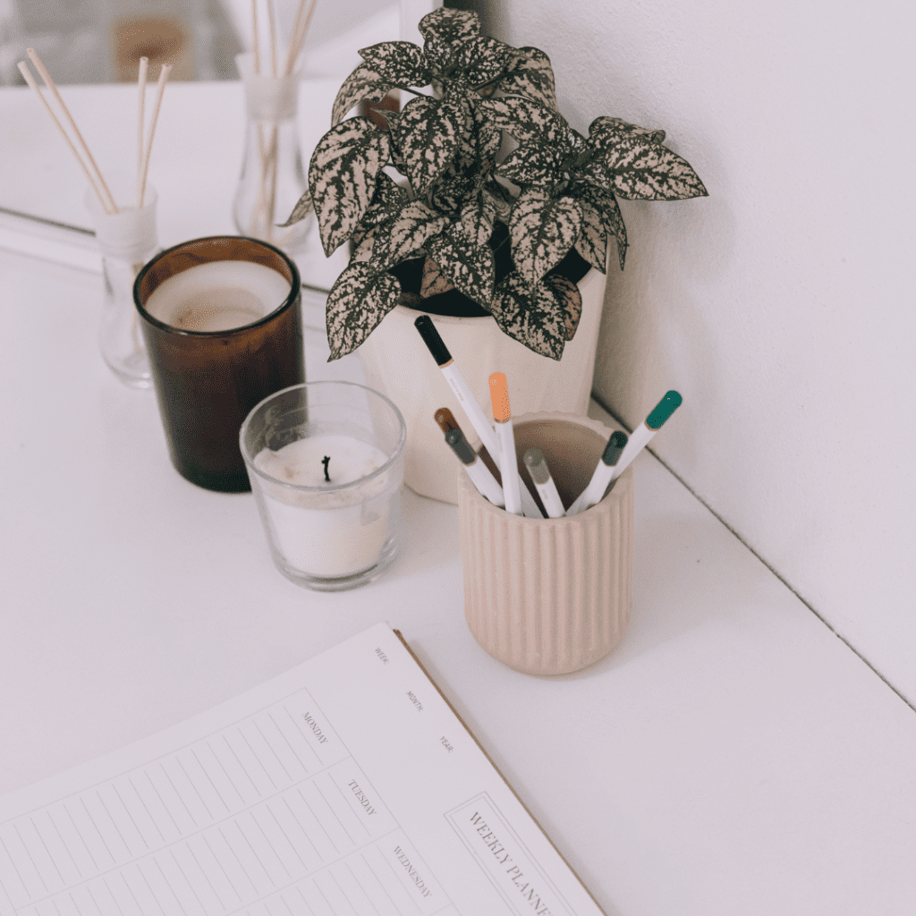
point-to-point distance the beige pencil cup near (x=549, y=558)–the reed diffuser stick near (x=73, y=126): 34.6 cm
pixel (x=700, y=261) camera range: 72.4 cm
the white ceramic planter depth value: 72.4 cm
